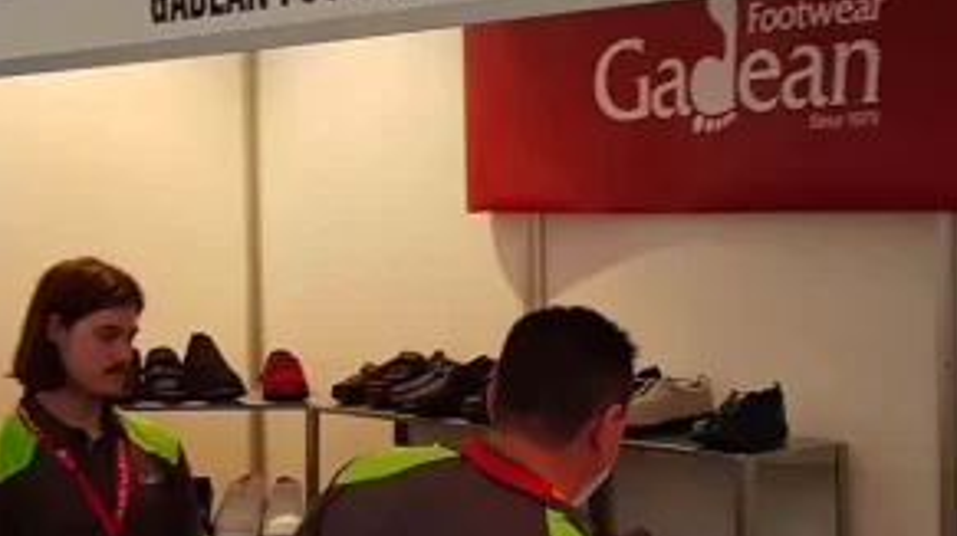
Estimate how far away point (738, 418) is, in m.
3.80
